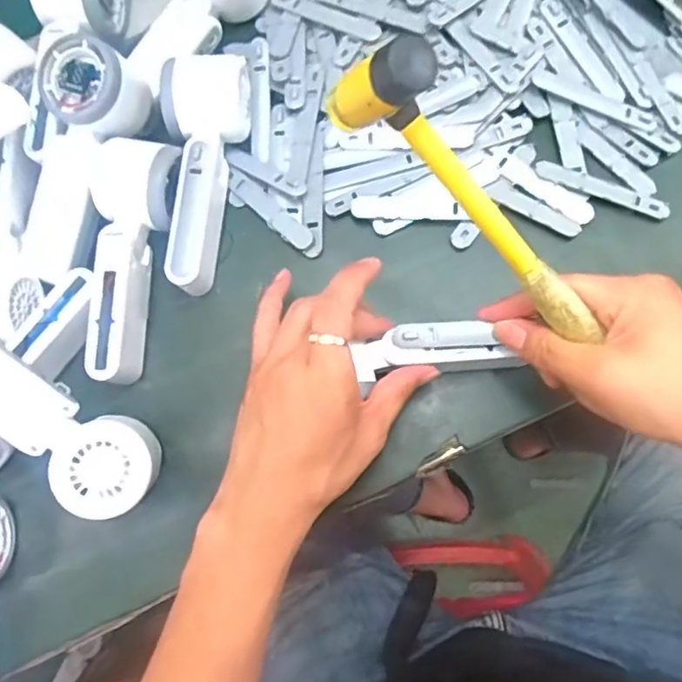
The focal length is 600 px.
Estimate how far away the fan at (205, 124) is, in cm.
42.7
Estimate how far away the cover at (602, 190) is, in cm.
41.8
